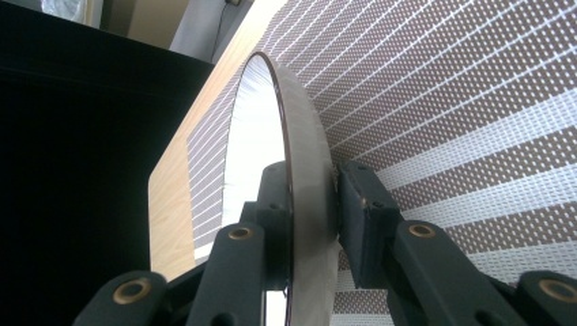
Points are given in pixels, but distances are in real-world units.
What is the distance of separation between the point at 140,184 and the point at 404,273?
138.4 cm

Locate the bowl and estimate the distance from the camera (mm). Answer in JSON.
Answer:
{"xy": [309, 171], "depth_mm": 89}

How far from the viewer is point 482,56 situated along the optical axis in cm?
11.7

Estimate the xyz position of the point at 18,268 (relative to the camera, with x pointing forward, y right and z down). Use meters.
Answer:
(0.978, -0.896, 0.352)

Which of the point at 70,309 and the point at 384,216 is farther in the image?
the point at 70,309

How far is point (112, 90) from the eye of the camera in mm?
1205

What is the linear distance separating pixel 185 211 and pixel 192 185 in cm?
4.1

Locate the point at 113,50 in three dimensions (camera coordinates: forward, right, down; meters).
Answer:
(1.183, -0.702, -0.451)

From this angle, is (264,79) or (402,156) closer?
(402,156)

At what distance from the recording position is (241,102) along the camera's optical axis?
0.207 metres

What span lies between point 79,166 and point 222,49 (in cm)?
114.8

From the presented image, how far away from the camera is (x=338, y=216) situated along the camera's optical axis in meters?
0.095

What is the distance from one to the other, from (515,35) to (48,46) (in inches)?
56.17

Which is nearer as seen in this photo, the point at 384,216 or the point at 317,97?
the point at 384,216

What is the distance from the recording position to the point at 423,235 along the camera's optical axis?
0.067m

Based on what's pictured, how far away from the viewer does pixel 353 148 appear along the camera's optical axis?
169 mm

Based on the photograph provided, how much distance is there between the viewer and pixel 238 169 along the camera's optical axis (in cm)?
22.9

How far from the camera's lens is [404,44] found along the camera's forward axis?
0.145 meters
